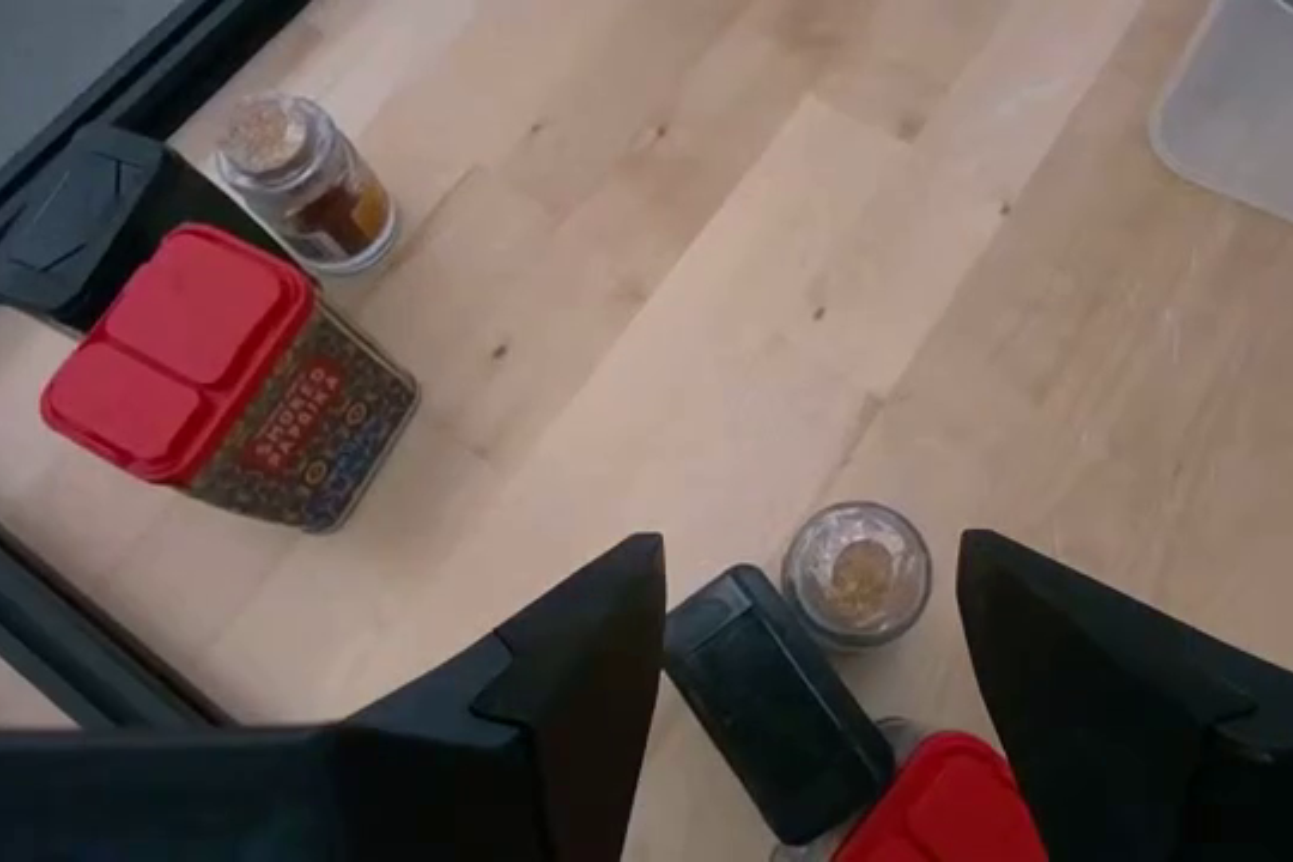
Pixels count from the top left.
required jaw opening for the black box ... 3.0 cm
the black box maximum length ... 5.8 cm
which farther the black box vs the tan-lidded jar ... The tan-lidded jar
